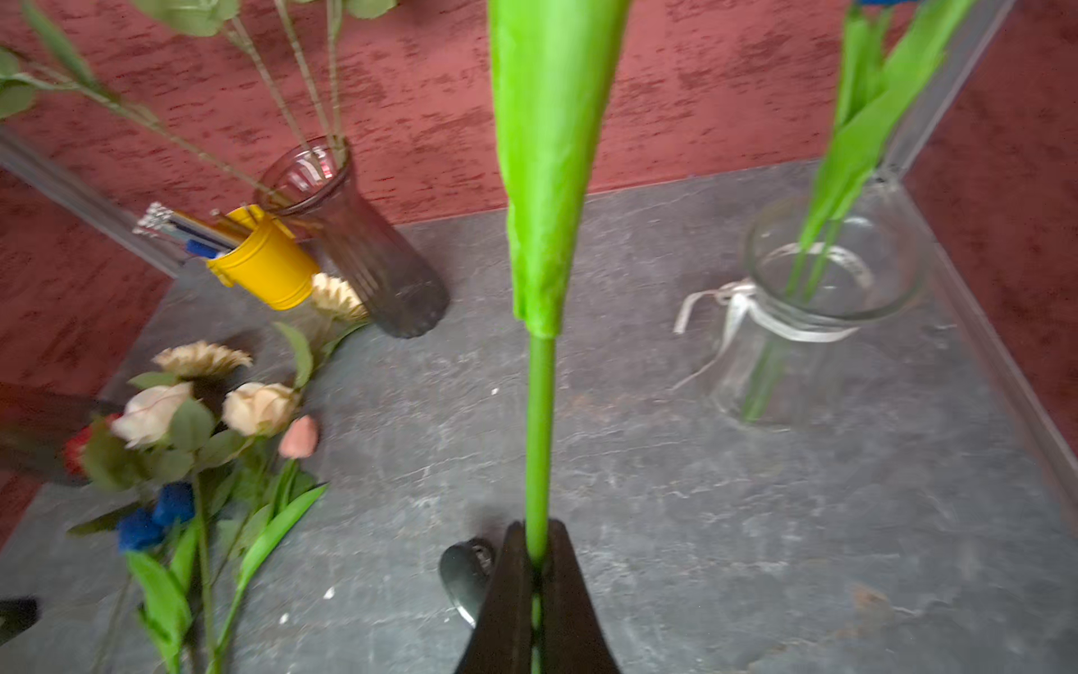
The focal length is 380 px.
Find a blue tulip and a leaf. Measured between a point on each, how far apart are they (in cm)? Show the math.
Blue tulip: pixel (140, 532), depth ≈ 40.8 cm
Leaf: pixel (301, 349), depth ≈ 48.2 cm
Gap across the image ≈ 22.1 cm
Depth gap = 48.2 − 40.8 = 7.4 cm
Straight-line distance = √(gap across the image² + depth gap²) = √(22.1² + 7.4²) = 23.3 cm
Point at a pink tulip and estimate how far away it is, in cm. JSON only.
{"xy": [301, 436], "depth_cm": 43.1}
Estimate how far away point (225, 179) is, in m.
0.603
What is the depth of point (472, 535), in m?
0.363
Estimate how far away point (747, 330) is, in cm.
26.7
